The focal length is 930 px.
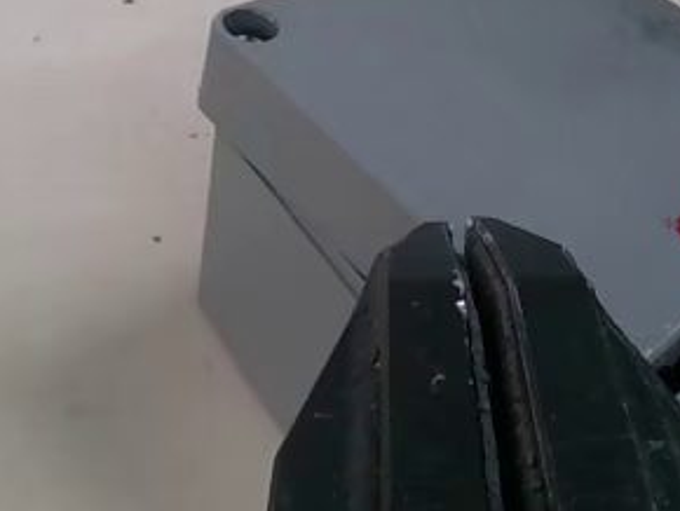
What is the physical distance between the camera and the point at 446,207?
10.7 cm

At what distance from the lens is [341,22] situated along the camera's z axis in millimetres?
125

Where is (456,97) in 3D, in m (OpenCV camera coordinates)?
(0.015, -0.021, 0.120)

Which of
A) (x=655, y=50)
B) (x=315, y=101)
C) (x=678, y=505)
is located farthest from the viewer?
(x=655, y=50)

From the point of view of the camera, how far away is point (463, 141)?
115 millimetres

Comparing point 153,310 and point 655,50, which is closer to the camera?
point 655,50

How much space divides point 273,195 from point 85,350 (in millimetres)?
45

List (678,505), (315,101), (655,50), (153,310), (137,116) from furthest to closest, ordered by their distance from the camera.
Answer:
1. (137,116)
2. (153,310)
3. (655,50)
4. (315,101)
5. (678,505)

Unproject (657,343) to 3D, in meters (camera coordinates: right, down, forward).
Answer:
(0.033, 0.009, 0.097)

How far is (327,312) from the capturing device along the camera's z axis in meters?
0.123

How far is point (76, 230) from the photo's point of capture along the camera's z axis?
16.2 centimetres

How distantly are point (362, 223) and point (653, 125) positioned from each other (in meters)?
0.044

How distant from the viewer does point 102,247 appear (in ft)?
0.528

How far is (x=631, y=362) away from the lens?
71mm

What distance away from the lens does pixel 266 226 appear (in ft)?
0.421

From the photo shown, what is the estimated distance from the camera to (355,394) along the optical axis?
0.070 metres

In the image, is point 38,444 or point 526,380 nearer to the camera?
point 526,380

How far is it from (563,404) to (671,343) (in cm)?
3.8

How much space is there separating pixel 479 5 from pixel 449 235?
0.177 ft

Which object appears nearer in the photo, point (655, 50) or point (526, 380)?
point (526, 380)

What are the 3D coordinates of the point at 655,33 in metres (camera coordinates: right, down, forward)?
(0.048, -0.034, 0.137)
